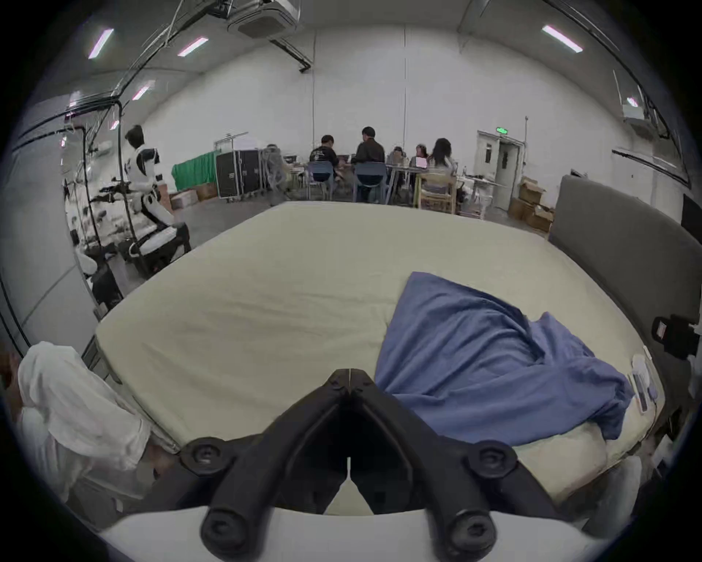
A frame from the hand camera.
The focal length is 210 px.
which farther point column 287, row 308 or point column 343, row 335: point column 287, row 308
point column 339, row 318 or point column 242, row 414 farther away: point column 339, row 318
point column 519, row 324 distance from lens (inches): 14.7
